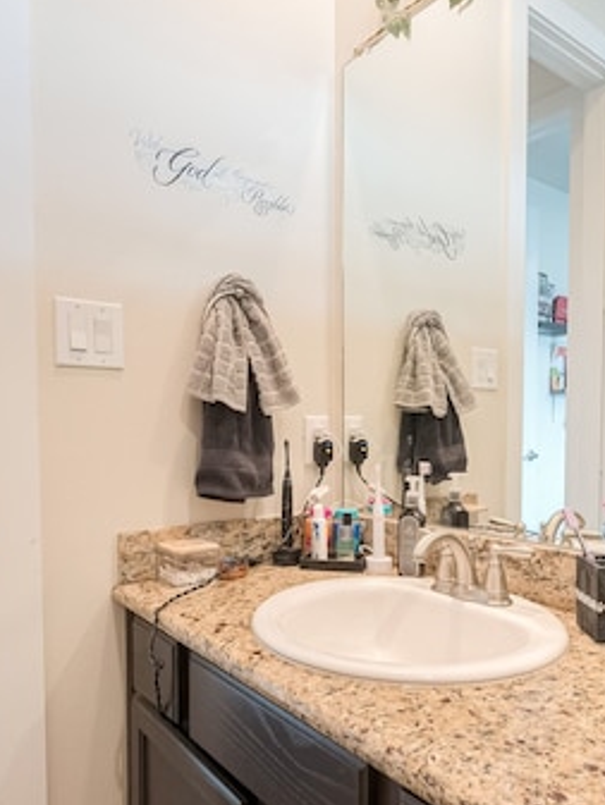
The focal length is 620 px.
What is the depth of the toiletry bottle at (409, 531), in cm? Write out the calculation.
Edge pixels: (415, 475), (407, 576)
Real size: about 21.0 cm
Apparent size = sqrt((415 - 407)^2 + (576 - 475)^2) = 101 px
Distance from the camera = focal length * real size / apparent size = 620 * 21.0 / 101 = 128.9 cm
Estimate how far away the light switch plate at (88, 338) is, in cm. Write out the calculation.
Edge pixels: (88, 299), (88, 368)
Real size: about 12.9 cm
Apparent size = 368 - 299 = 69 px
Distance from the camera = focal length * real size / apparent size = 620 * 12.9 / 69 = 115.9 cm
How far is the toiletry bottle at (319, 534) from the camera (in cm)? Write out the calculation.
Edge pixels: (321, 501), (321, 561)
Real size: about 13.0 cm
Apparent size = 561 - 501 = 60 px
Distance from the camera = focal length * real size / apparent size = 620 * 13.0 / 60 = 134.3 cm
